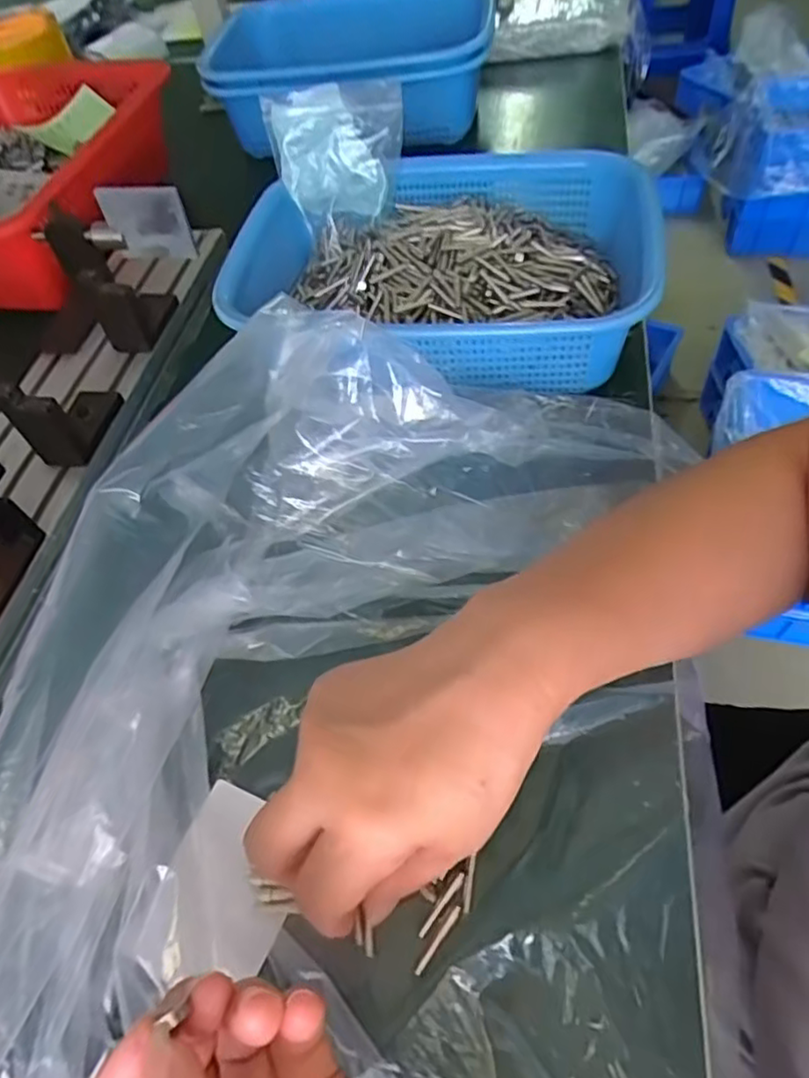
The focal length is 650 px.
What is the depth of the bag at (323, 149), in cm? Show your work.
Edges: (318, 85), (318, 235)
Actual size ≈ 11.2 cm
Apparent size = 235 − 85 = 150 px
Distance = focal length × actual size / apparent size = 650 × 11.2 / 150 = 48.5 cm
